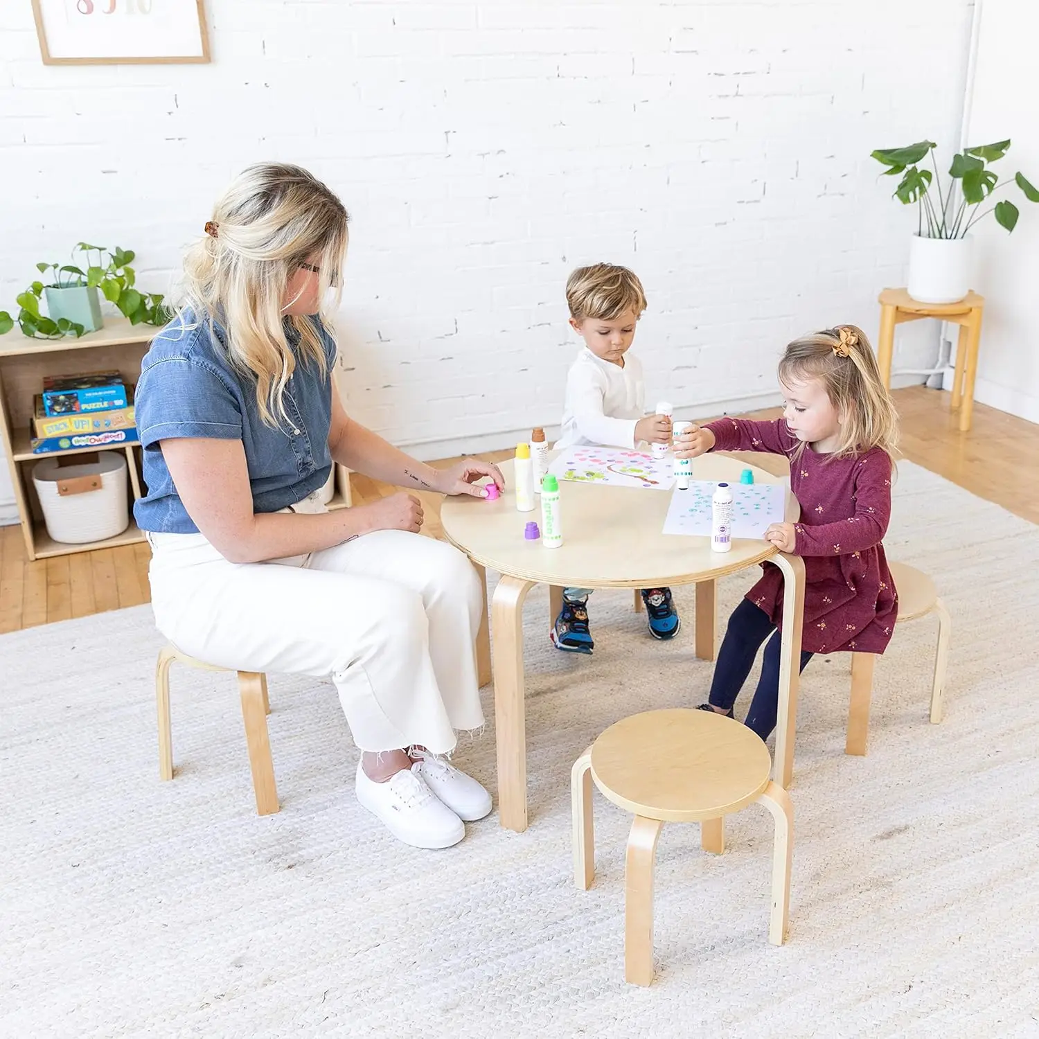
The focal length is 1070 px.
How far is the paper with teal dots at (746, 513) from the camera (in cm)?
185.7
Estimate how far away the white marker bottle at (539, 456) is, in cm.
195.0
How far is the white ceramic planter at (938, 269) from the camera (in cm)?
363.9
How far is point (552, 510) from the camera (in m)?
1.717
